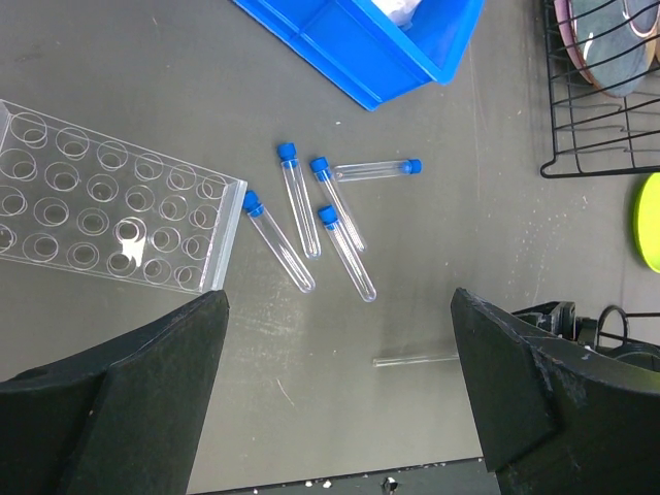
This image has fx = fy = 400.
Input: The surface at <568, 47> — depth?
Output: around 43.3 cm
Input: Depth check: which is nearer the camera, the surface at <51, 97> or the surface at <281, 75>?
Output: the surface at <51, 97>
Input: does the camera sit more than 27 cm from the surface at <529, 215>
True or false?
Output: true
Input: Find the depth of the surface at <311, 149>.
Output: around 31.3 cm
